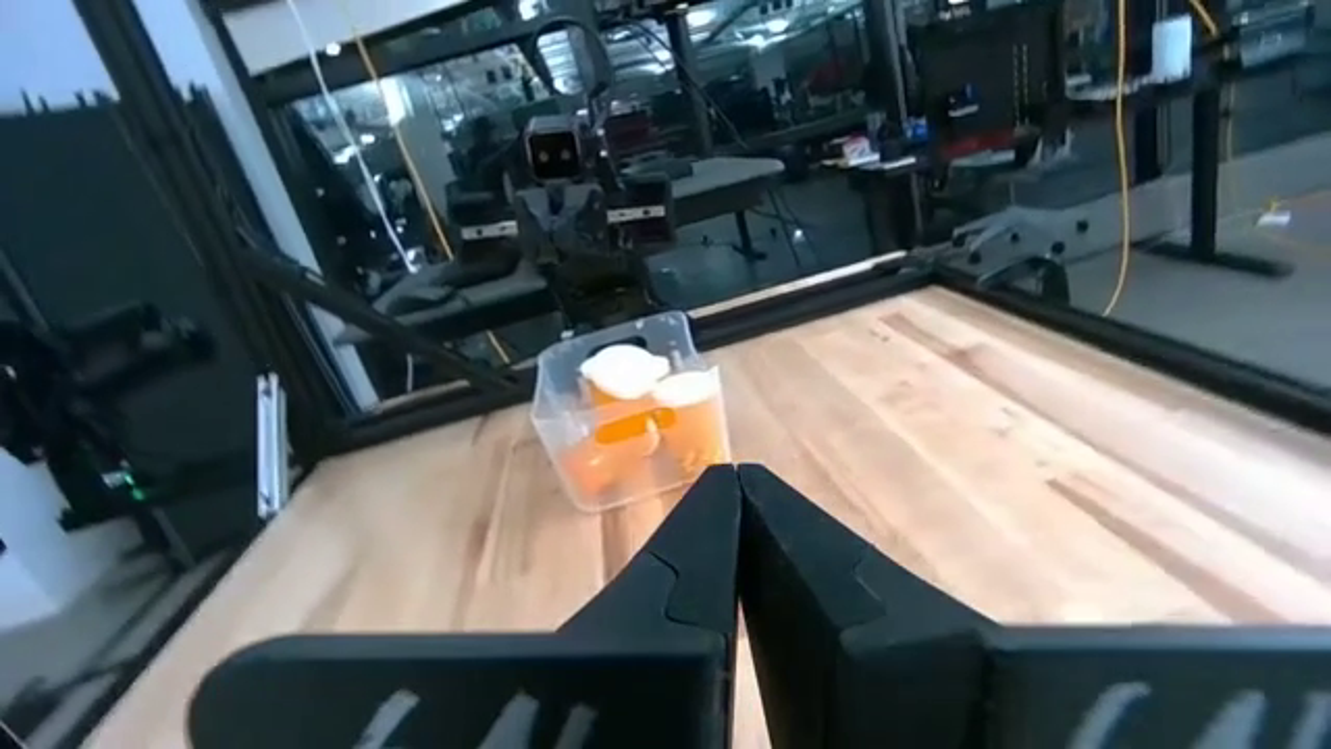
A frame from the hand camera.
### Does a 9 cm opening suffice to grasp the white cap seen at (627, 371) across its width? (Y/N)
Y

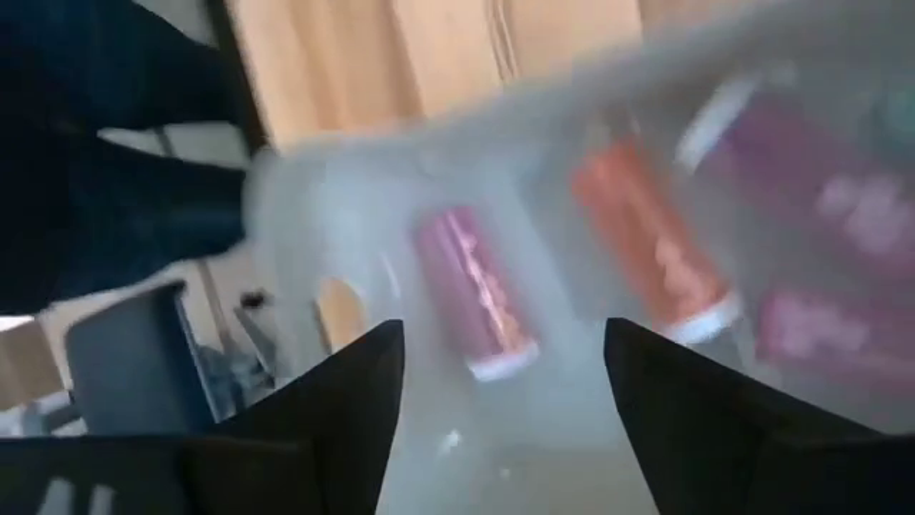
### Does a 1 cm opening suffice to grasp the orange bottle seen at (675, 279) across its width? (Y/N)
N

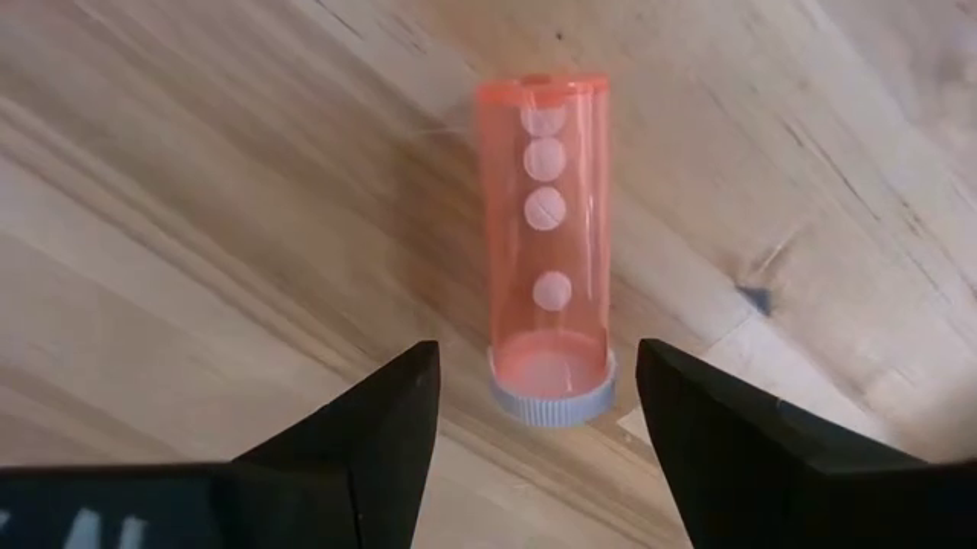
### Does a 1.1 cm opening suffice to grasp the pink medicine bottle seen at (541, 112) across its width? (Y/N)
N

